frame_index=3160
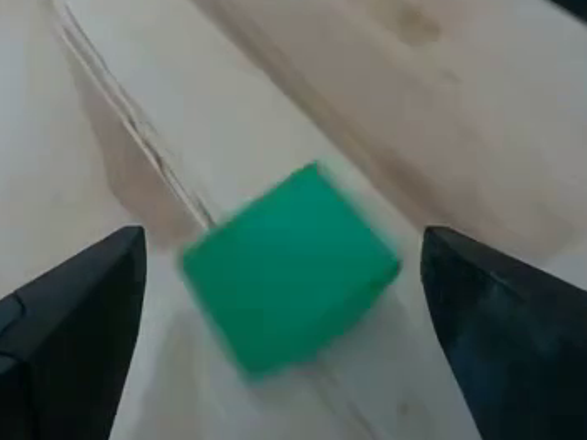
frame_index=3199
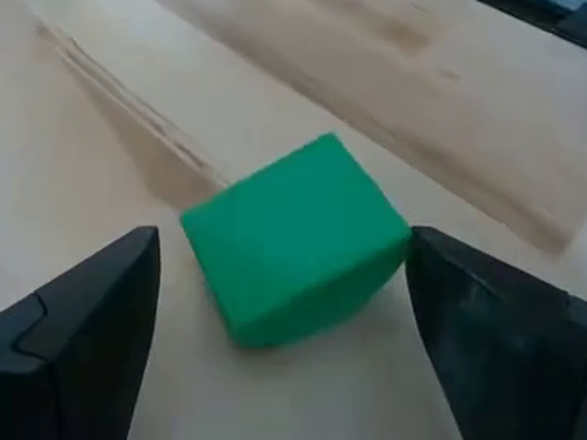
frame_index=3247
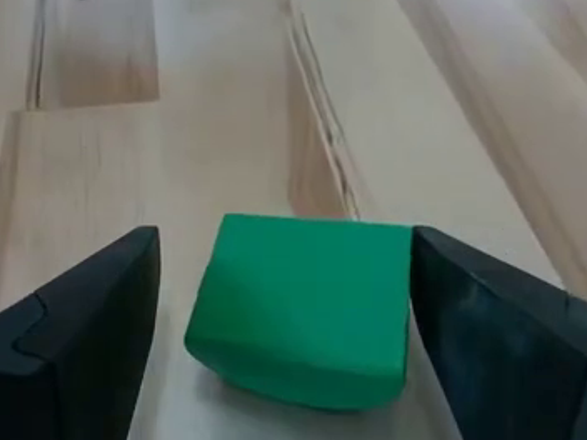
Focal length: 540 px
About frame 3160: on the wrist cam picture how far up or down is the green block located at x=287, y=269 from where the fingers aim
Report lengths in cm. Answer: 0.2 centimeters down
